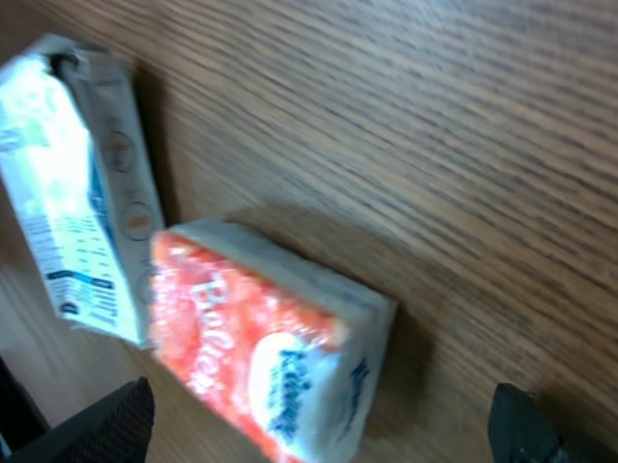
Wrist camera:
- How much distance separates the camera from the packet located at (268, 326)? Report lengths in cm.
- 11 cm
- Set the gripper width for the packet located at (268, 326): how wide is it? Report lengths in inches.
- 3 in
